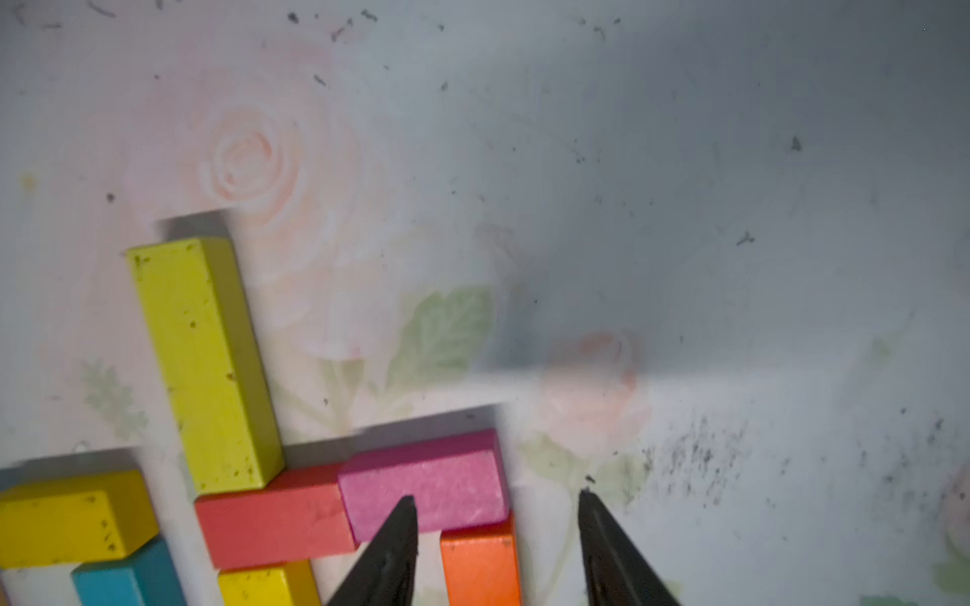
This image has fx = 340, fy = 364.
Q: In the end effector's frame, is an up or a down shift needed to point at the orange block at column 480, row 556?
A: Down
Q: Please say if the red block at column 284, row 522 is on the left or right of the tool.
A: Left
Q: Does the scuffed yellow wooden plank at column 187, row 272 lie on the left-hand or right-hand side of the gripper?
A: Left
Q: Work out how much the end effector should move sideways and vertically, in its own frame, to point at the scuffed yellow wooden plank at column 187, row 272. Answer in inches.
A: Left by 4.2 inches / up by 1.8 inches
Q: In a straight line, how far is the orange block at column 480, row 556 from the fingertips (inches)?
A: About 1.9 inches
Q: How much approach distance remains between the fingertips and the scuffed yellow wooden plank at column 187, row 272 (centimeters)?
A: About 4.9 centimeters
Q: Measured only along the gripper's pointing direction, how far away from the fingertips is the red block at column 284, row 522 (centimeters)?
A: About 2.1 centimeters
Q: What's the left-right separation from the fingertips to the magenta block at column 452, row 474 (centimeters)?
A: Left by 1.3 centimeters
